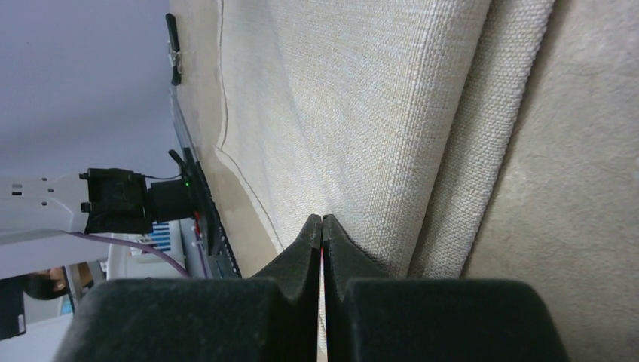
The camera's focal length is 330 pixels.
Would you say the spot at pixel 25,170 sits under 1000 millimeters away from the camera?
Yes
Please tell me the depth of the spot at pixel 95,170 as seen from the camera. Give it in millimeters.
427 millimeters
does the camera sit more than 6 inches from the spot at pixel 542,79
No
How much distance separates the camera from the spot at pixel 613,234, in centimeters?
6.1 centimeters
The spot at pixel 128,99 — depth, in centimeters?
65.3 centimeters
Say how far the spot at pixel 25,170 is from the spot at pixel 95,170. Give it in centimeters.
36.6 centimeters
